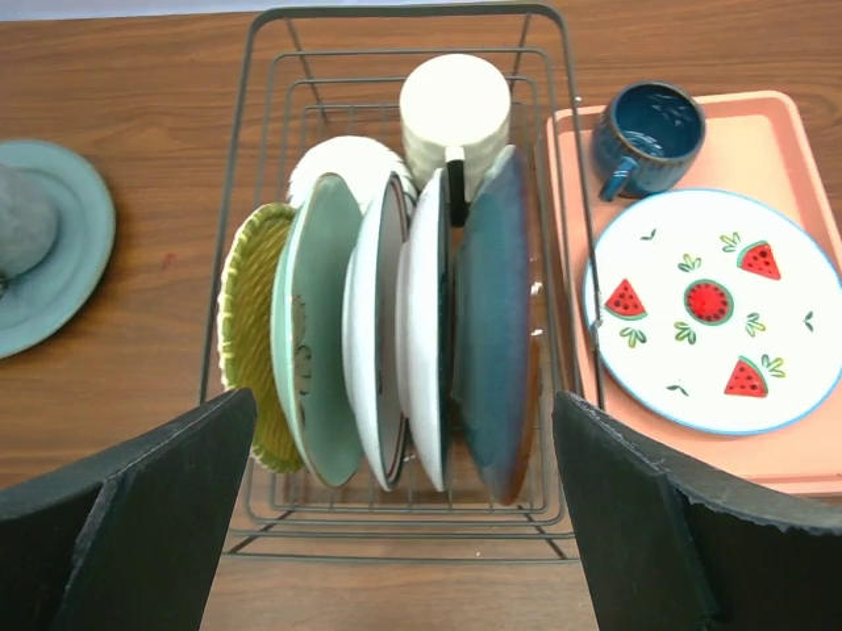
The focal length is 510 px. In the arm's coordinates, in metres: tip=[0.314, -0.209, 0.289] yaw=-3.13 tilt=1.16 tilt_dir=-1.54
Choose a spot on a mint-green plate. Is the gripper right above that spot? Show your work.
Mint-green plate: at (317, 443)
Where the gripper would land: (420, 439)
Offset right in the image ≈ -0.060 m
Offset up in the image ≈ 0.002 m
Image right, in the arm's axes = (cos(yaw), sin(yaw)) = (cos(-3.13), sin(-3.13)) = (-1.000, -0.012)
Image up, in the arm's axes = (-sin(yaw), cos(yaw)) = (0.012, -1.000)
Move = offset right × image right + offset up × image up = -0.060 × (-1.000, -0.012) + 0.002 × (0.012, -1.000) = (0.060, -0.001) m
New position = tip + move = (0.314, -0.209) + (0.060, -0.001) = (0.374, -0.210) m
Length of the move = √(0.060² + (-0.001)²) = 0.060 m
Lined up (within 0.02 m)? 0.060 ≥ 0.02, so no
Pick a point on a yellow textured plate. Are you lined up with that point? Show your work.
Yellow textured plate: at (255, 281)
Where the gripper would land: (420, 439)
Offset right in the image ≈ -0.093 m
Offset up in the image ≈ 0.087 m
Image right, in the arm's axes = (cos(yaw), sin(yaw)) = (cos(-3.13), sin(-3.13)) = (-1.000, -0.012)
Image up, in the arm's axes = (-sin(yaw), cos(yaw)) = (0.012, -1.000)
Move = offset right × image right + offset up × image up = -0.093 × (-1.000, -0.012) + 0.087 × (0.012, -1.000) = (0.094, -0.086) m
New position = tip + move = (0.314, -0.209) + (0.094, -0.086) = (0.408, -0.295) m
Length of the move = √(0.094² + (-0.086)²) = 0.127 m
Lined up (within 0.02 m)? 0.127 ≥ 0.02, so no
